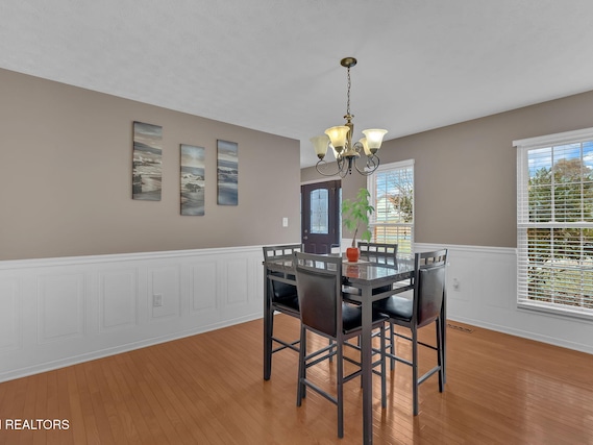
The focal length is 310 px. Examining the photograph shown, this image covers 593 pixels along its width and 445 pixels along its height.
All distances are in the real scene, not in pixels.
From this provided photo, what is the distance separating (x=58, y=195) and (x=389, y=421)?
3219mm

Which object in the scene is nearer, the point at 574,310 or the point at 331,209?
the point at 574,310

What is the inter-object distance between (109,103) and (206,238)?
1.68 meters

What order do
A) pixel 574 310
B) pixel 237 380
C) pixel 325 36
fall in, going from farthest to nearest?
1. pixel 574 310
2. pixel 237 380
3. pixel 325 36

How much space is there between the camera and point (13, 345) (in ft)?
8.73

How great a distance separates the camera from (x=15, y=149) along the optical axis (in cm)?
269

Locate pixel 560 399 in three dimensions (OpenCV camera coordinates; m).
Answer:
(1.87, 1.26, 2.16)

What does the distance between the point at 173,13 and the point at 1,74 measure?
1.79 metres

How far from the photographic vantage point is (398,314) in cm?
217

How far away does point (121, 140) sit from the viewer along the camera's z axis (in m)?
3.20

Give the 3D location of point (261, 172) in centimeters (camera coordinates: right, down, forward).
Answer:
(-48, -68, 431)

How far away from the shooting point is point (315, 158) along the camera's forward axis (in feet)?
18.7

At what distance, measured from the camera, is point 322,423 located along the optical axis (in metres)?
2.00

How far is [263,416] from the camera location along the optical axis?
2.08m

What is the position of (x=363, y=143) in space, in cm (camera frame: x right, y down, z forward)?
(54, -64, 253)

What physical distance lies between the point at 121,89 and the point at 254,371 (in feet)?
9.30

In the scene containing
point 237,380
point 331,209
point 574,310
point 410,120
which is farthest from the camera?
point 331,209

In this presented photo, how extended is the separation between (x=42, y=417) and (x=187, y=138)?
8.96 feet

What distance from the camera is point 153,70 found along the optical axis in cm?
264

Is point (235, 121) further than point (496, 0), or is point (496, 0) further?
point (235, 121)

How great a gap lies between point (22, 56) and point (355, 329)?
314 centimetres

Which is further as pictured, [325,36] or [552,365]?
[552,365]

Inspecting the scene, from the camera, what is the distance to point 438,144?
410 centimetres
